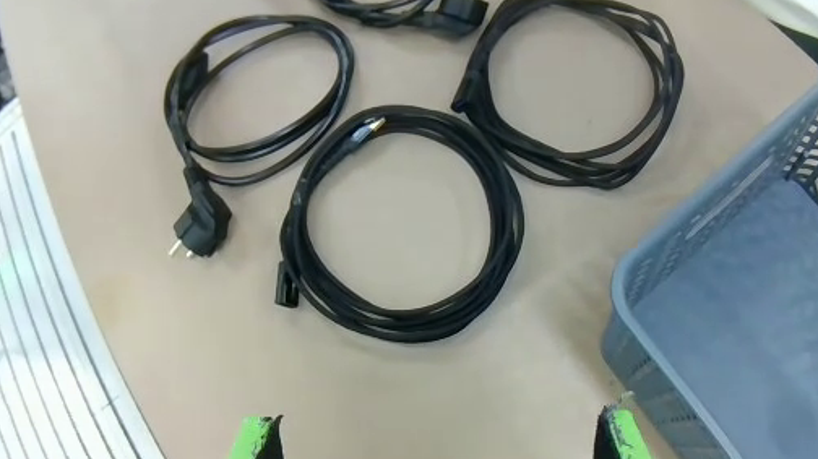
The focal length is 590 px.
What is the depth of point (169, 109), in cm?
44.3
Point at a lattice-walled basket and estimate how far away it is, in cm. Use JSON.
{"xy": [778, 336], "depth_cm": 34.3}
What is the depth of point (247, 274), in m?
0.412
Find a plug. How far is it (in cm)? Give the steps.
Location: (200, 227)
Edges: (183, 211), (230, 221)
Size in pixels = sqrt((230 - 183)^2 + (221 - 211)^2) = 48 px
Real size: about 3.5 cm
Distance from the camera = focal length * real size / size in pixels = 590 * 3.5 / 48 = 43.0 cm
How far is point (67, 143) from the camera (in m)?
0.483
